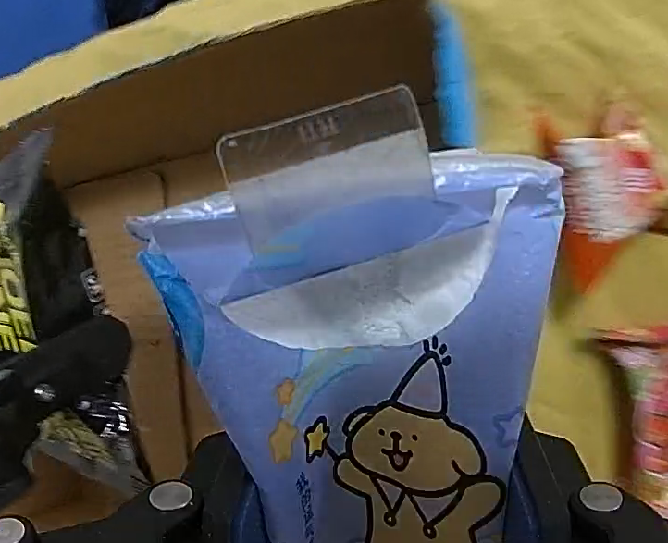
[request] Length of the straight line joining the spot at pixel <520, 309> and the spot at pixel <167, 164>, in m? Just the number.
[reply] 0.318
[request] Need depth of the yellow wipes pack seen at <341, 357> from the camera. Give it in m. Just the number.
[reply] not found
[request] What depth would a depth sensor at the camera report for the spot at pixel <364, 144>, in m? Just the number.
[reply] 0.082
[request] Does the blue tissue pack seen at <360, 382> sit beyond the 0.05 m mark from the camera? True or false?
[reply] true
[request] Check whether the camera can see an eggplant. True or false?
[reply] false
